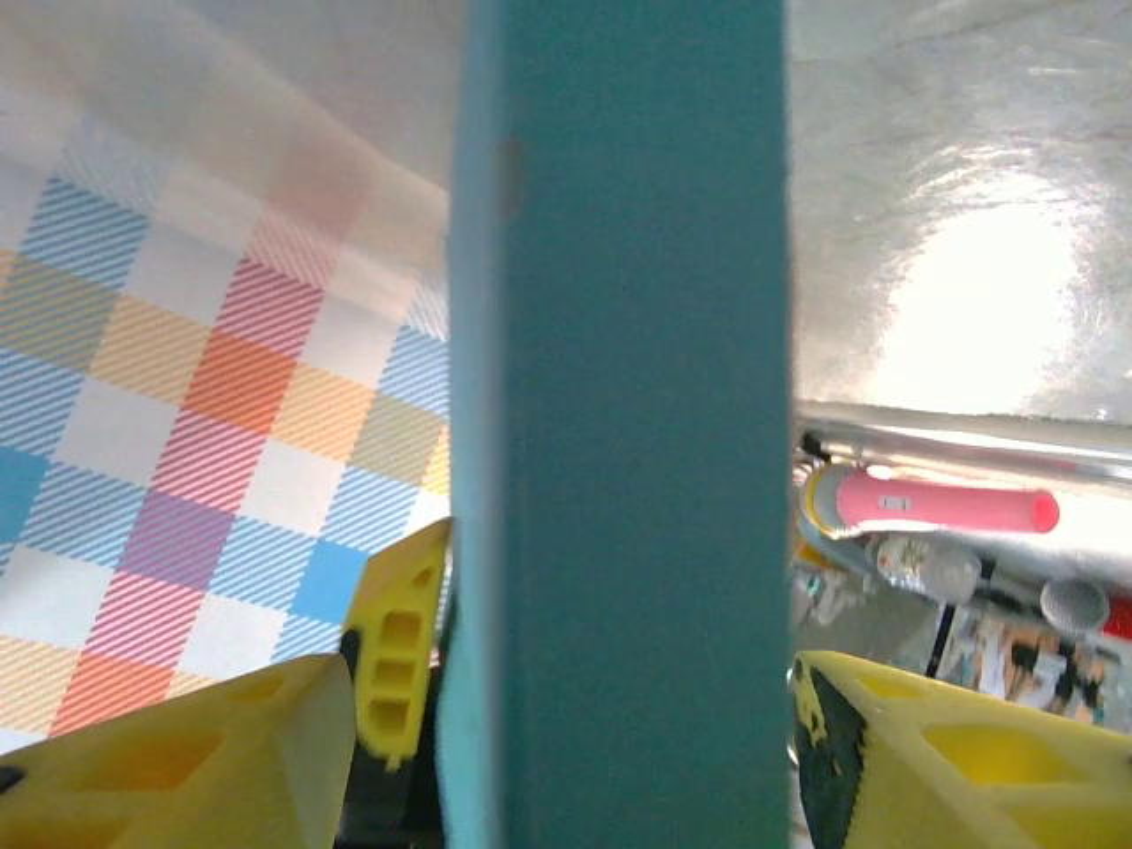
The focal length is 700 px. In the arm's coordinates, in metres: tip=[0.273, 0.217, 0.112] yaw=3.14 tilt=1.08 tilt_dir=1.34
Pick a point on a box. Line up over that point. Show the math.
Box: pixel (621, 444)
Spot straight below the gripper: (840, 5)
Offset right in the picture ≈ -0.007 m
Offset up in the picture ≈ 0.034 m, after correcting for the viewing angle (in raw pixels, the point is below the landing spot)
Picture right, in the arm's axes = (cos(yaw), sin(yaw)) = (cos(3.14), sin(3.14)) = (-1.000, 0.002)
Picture up, in the arm's axes = (-sin(yaw), cos(yaw)) = (-0.002, -1.000)
Move = offset right · picture right + offset up · picture up = -0.007 · (-1.000, 0.002) + 0.034 · (-0.002, -1.000) = (0.007, -0.034) m
New position = tip + move = (0.273, 0.217) + (0.007, -0.034) = (0.280, 0.183) m
Length of the move = √(0.007² + (-0.034)²) = 0.035 m
Already lined up (within 0.02 m)? 0.035 ≥ 0.02, so no
